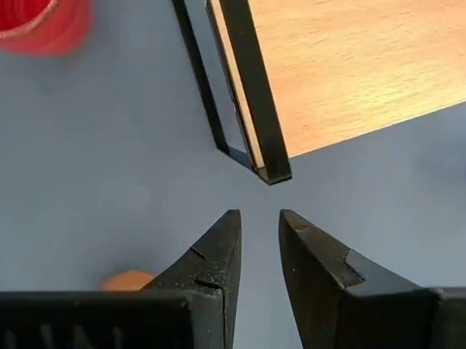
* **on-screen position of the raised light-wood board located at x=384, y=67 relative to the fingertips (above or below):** above
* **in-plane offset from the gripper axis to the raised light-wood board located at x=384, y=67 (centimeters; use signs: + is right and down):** [7, -5]
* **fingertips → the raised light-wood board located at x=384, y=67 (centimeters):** 12
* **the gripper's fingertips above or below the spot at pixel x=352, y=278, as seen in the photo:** above
